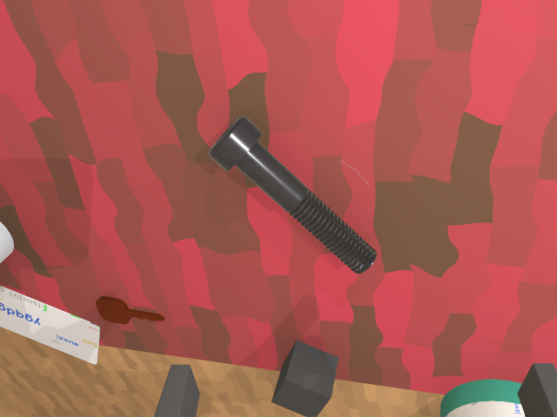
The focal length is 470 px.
Depth comparison between the cube @ 305,380 and the bolt @ 290,193: which is farther? The cube is further.
Depth comparison between point 282,307 and the card @ 46,324: which is farther? The card @ 46,324 is further.
Depth comparison between the key @ 122,311 and point 513,309: which is farther? The key @ 122,311 is further.
Depth comparison between point 500,374 and point 130,306: which is farther? Point 130,306 is further.
Depth comparison between point 357,179 and point 383,321: which is farther? Point 383,321 is further.
